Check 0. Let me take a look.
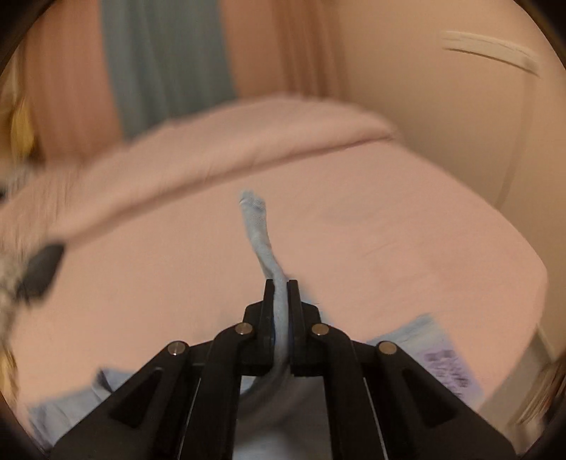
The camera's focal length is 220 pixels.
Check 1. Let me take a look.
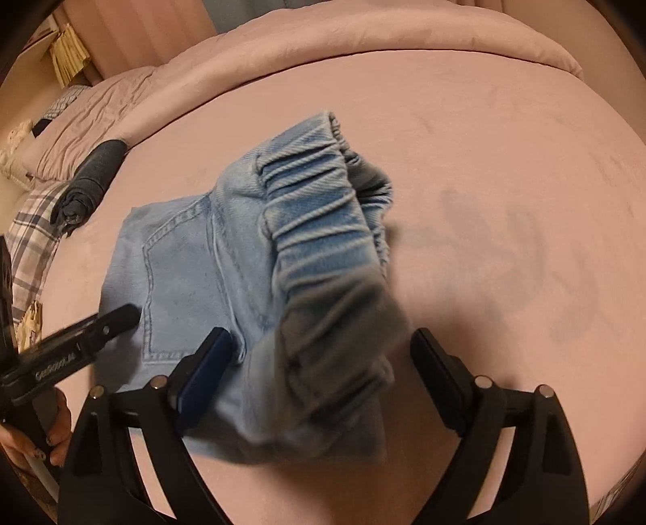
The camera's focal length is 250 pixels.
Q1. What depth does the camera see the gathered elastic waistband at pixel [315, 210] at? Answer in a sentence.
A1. The gathered elastic waistband at pixel [315, 210] sits about 7.3 centimetres away.

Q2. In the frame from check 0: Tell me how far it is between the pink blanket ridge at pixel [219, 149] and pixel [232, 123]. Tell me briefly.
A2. Somewhere around 25.6 centimetres.

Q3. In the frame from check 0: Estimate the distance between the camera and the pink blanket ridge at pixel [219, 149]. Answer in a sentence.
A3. It's roughly 49.8 centimetres from the lens.

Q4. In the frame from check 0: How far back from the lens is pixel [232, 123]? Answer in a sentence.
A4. The camera is 68.3 centimetres from pixel [232, 123].

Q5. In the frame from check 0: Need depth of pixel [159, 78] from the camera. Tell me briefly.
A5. 77.1 centimetres from the camera.

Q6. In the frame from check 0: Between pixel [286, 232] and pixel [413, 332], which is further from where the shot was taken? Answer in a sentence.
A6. Pixel [286, 232] is farther.

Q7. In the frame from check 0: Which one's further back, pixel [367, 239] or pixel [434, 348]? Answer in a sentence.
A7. Pixel [367, 239] lies farther out.

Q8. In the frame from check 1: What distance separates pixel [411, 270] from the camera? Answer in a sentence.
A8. That's 13.0 centimetres.

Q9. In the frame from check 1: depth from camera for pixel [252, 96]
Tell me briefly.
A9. Close to 31.4 centimetres.

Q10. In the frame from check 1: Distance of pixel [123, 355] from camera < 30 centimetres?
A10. yes

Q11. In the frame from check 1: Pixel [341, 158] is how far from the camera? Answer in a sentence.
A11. Its depth is about 7.3 centimetres.

